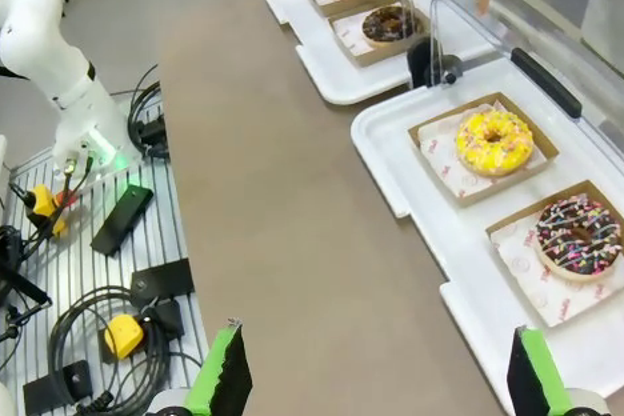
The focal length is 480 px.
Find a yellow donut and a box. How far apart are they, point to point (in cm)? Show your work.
Yellow donut: at (494, 142), depth: about 58.5 cm
Box: at (488, 186), depth: about 55.9 cm
Difference in the image plane: about 5.8 cm
Depth difference = 58.5 - 55.9 = 2.6 cm
Straight-line distance = sqrt(difference in the image plane^2 + depth difference^2) = sqrt(5.8^2 + 2.6^2) = 6.4 cm
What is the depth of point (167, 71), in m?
0.862
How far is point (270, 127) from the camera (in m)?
0.701
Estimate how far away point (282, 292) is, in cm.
53.4
